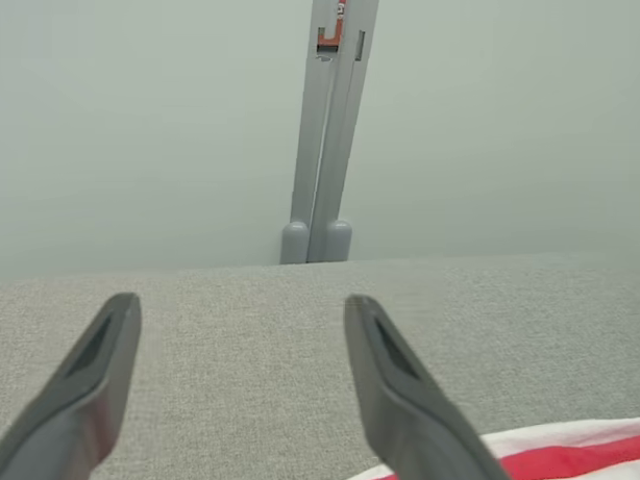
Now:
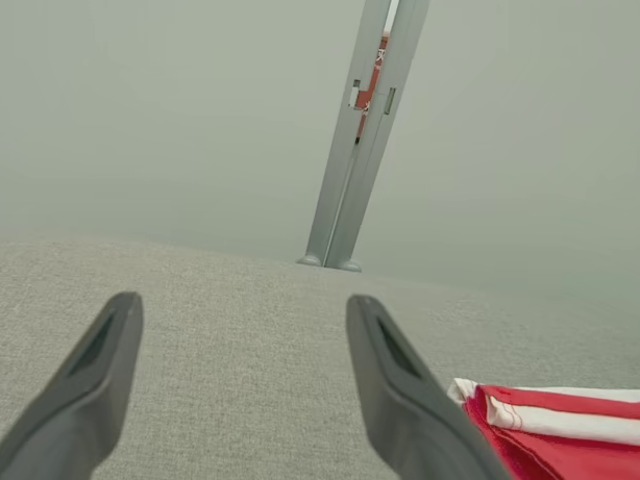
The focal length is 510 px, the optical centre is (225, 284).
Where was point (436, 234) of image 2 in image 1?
[423, 180]
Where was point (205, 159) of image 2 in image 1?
[167, 143]
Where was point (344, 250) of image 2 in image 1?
[330, 212]
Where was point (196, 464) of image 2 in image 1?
out of view
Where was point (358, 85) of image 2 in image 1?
[322, 34]
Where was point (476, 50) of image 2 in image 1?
out of view
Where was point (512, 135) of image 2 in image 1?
[495, 64]
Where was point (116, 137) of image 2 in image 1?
[63, 136]
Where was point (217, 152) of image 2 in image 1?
[178, 133]
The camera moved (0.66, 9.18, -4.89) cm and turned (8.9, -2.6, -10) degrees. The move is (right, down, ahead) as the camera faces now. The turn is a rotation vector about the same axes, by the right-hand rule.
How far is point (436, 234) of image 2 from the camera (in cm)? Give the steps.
Match in image 1: (423, 180)
Lens distortion: small
With the camera's turn undone = (423, 180) rotated by (-8.9, 2.6, 10) degrees = (455, 297)
Disparity in y = 297 - 234 = 63 px
Pixels from centre = 297 - 284 = 13 px
Depth = (focal length * move down - pixels from centre * move ahead) / disparity = (510 * 9.18 - 13 * (-4.89)) / 63 = (4681.8 - (-63.57)) / 63 = 4745.37 / 63 = 75.3 cm
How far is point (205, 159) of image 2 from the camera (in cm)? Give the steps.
Match in image 1: (167, 143)
Lens distortion: small
With the camera's turn undone = (167, 143) rotated by (-8.9, 2.6, 10) degrees = (209, 220)
Disparity in y = 220 - 159 = 61 px
Pixels from centre = 220 - 284 = -64 px
Depth = (focal length * move down - pixels from centre * move ahead) / disparity = (510 * 9.18 - (-64) * (-4.89)) / 61 = (4681.8 - 312.96) / 61 = 4368.84 / 61 = 71.6 cm
